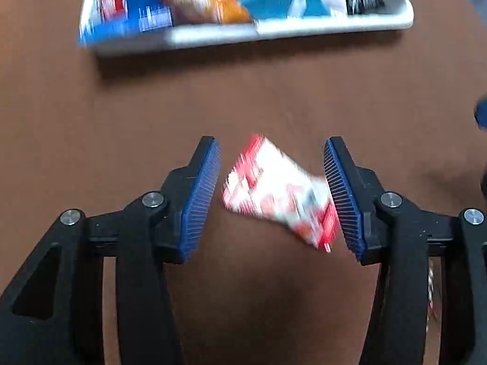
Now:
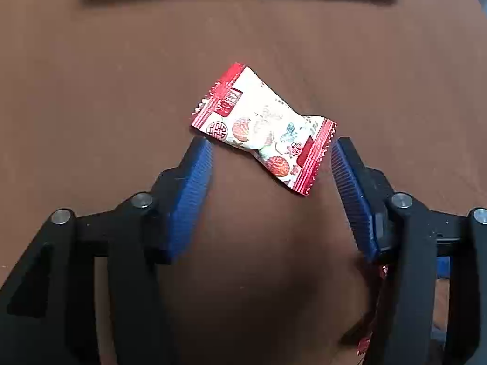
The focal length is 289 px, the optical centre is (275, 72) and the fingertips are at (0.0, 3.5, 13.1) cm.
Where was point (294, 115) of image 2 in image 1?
[312, 179]
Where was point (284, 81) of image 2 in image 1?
[300, 146]
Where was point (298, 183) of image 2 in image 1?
[322, 241]
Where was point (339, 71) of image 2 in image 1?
[351, 127]
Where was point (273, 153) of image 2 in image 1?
[297, 219]
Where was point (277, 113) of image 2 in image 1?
[298, 183]
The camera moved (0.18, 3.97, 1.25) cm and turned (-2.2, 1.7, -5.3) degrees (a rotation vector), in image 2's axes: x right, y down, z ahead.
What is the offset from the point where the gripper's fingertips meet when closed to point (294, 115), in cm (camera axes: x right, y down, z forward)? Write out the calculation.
In image 1: (312, 179)
Lens distortion: too large to triangulate
Depth ~ 17.0 cm
Right of the camera = (x - centre x) * depth / focal length = (294 - 275) * 17.0 / 289 = 1.1 cm
Down from the camera = (y - centre y) * depth / focal length = (115 - 72) * 17.0 / 289 = 2.5 cm
From the fingertips = (right, down, depth) - fingertips = (1.1, 2.5, 17.0) - (0.0, 3.5, 13.1) = (1.1, -1.0, 3.9) cm
Would the fingertips close on that exact spot? no
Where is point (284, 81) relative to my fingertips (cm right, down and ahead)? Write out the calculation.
In image 1: (300, 146)
Lens distortion: small
With the camera's turn undone = (300, 146) rotated by (2.2, -1.7, 5.3) degrees = (285, 136)
Parallax in y = 136 - 81 = 55 px
Pixels from centre = 136 - 72 = 64 px
Depth = (focal length * move down - pixels from centre * move ahead) / parallax = (289 * 3.97 - 64 * 1.25) / 55 = (1147.33 - 80) / 55 = 1067.33 / 55 = 19.4 cm
Right of the camera = (x - centre x) * depth / focal length = (284 - 275) * 19.4 / 289 = 0.6 cm
Down from the camera = (y - centre y) * depth / focal length = (81 - 72) * 19.4 / 289 = 0.6 cm
From the fingertips = (right, down, depth) - fingertips = (0.6, 0.6, 19.4) - (0.0, 3.5, 13.1) = (0.6, -2.9, 6.3) cm
Would the fingertips close on that exact spot? no
